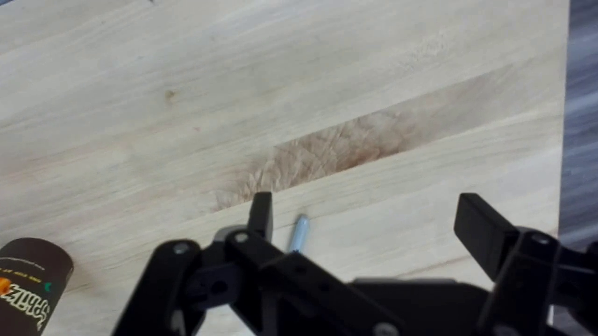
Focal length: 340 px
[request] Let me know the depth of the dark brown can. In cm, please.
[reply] approx. 27.8 cm
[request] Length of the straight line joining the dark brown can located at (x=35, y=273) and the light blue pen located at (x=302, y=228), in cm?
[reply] approx. 22.0 cm
